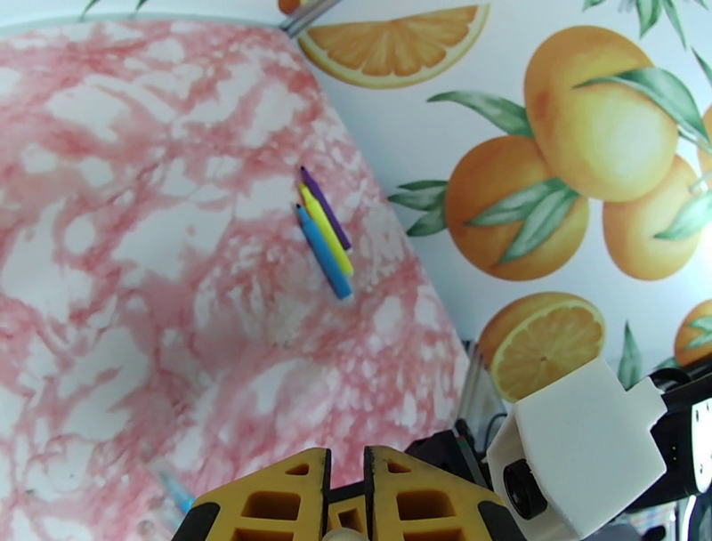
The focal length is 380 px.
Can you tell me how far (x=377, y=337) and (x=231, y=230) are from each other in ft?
0.748

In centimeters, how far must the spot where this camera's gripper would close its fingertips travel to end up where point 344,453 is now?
29.4

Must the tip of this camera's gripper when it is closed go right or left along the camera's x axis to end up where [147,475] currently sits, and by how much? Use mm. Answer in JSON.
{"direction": "left", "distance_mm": 137}

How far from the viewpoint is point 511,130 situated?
1.786 ft

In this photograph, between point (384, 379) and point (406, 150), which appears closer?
point (384, 379)

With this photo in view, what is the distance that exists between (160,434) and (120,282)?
0.111 m

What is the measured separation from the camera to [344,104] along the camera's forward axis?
0.638 metres

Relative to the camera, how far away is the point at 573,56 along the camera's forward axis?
1.423ft

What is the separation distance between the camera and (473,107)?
21.81 inches

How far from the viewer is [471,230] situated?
65.3cm

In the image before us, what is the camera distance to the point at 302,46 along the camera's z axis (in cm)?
61.4

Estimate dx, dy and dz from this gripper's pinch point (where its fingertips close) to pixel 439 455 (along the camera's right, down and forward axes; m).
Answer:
(0.034, 0.023, 0.044)

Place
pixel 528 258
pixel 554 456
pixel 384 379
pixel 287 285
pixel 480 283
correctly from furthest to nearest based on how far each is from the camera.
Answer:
1. pixel 480 283
2. pixel 528 258
3. pixel 384 379
4. pixel 287 285
5. pixel 554 456

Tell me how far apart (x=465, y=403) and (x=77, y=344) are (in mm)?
587

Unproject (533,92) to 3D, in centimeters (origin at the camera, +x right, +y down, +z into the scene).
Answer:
(30.1, -29.5, 49.8)

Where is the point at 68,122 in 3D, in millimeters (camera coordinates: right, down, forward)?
(-227, -124, 217)

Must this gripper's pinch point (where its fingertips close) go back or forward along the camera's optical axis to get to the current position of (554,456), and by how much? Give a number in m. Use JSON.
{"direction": "back", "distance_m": 0.027}

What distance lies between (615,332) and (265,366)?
675mm

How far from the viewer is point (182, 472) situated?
0.219 meters

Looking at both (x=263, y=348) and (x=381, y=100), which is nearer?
(x=263, y=348)

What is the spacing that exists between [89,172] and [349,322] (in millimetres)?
315

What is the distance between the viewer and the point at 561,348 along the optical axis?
0.673 meters

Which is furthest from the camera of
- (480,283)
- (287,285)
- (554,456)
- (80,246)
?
(480,283)

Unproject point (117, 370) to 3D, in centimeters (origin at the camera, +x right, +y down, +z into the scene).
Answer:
(-15.5, 6.3, 21.1)

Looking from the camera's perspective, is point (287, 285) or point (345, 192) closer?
point (287, 285)

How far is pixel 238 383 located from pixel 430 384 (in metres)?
0.335

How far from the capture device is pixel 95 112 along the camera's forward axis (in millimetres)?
240
